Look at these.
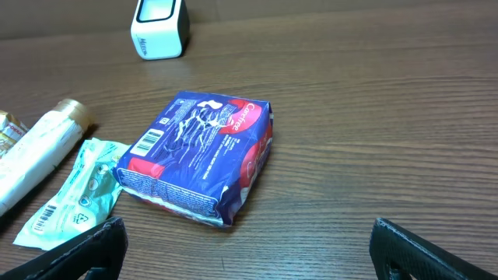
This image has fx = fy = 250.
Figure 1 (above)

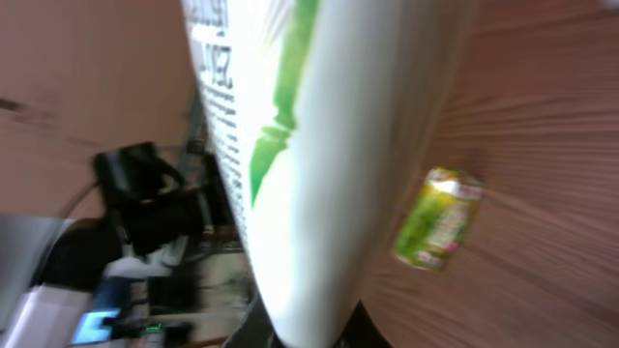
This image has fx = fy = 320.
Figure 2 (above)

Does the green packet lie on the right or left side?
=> right
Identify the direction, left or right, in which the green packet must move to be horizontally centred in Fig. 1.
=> right
